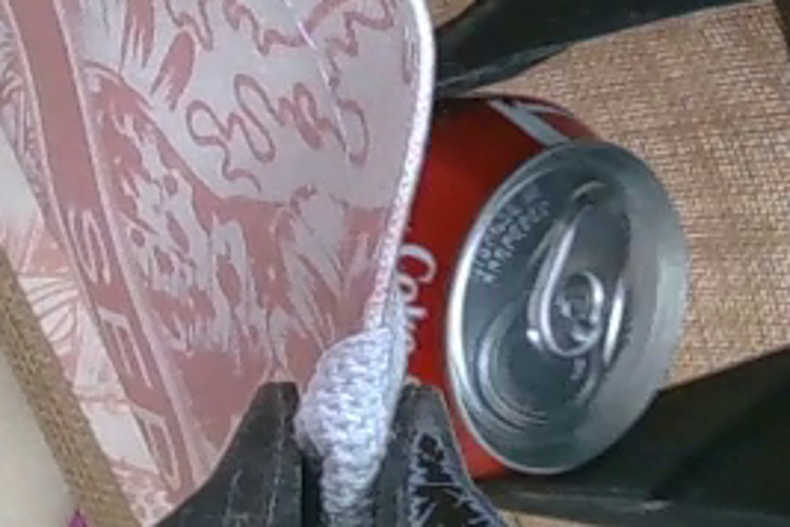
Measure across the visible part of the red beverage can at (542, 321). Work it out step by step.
Real size ~ 6.1 cm
Edges: (542, 102), (542, 472)
Apparent size = 472 - 102 = 370 px
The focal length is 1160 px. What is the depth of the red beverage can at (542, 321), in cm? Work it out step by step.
Distance from the camera = focal length * real size / apparent size = 1160 * 6.1 / 370 = 19.1 cm
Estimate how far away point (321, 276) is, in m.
0.145
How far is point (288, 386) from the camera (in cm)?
13.9
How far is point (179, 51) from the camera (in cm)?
15.3
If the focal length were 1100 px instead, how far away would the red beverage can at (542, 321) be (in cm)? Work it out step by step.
Distance from the camera = focal length * real size / apparent size = 1100 * 6.1 / 370 = 18.1 cm
